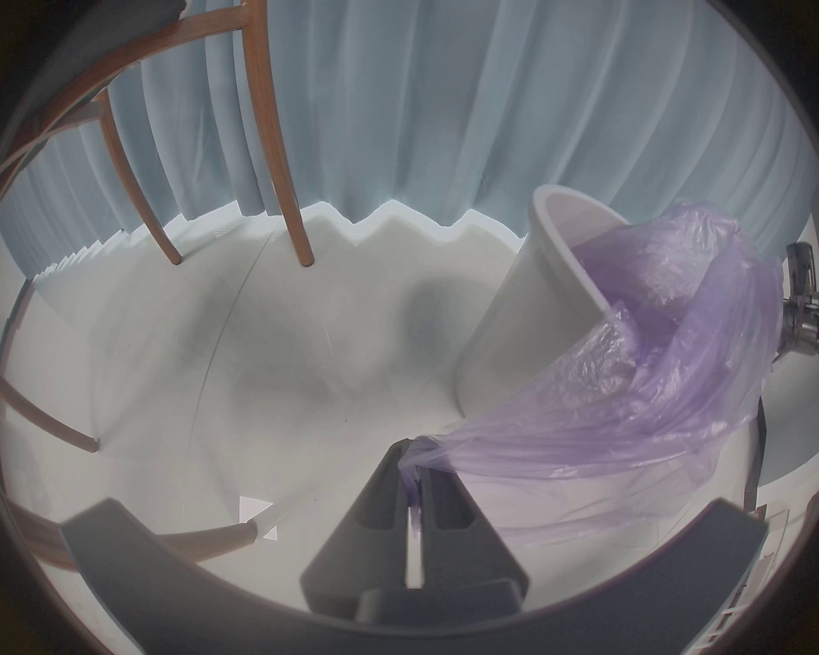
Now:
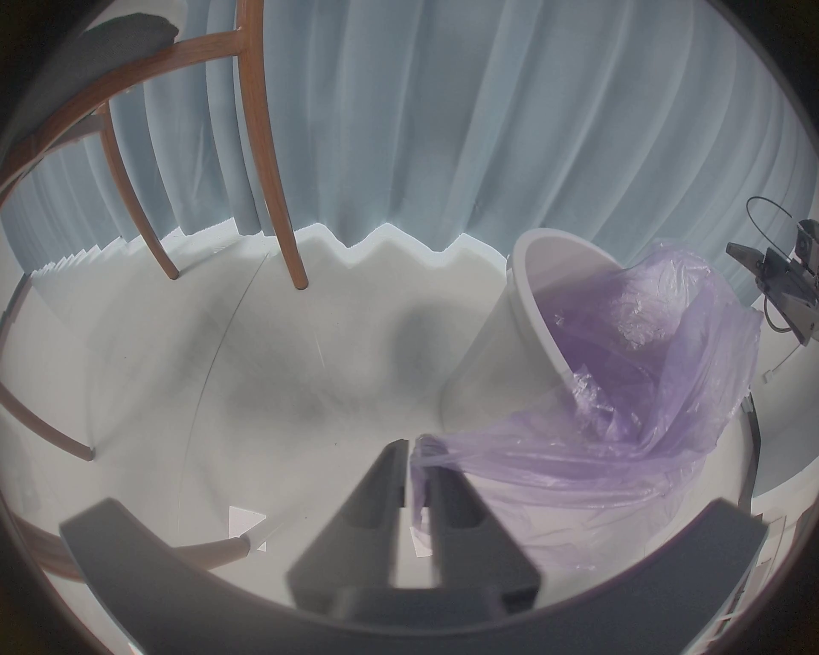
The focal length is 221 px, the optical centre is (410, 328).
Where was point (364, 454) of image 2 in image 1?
[376, 432]
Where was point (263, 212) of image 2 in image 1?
[267, 190]
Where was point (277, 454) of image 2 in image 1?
[285, 434]
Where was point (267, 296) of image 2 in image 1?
[272, 276]
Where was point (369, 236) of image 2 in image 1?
[375, 213]
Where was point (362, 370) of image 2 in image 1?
[372, 346]
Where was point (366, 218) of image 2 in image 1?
[371, 195]
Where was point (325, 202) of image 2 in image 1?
[329, 180]
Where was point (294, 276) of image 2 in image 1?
[300, 253]
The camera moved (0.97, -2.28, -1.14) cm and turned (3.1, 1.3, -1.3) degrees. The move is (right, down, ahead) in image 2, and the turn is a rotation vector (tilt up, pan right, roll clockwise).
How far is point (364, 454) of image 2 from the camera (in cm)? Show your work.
In image 1: (376, 432)
Lens distortion: too large to triangulate
Estimated depth ≈ 26.1 cm
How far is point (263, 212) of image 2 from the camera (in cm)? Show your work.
In image 1: (267, 190)
Lens distortion: too large to triangulate
Estimated depth ≈ 36.6 cm
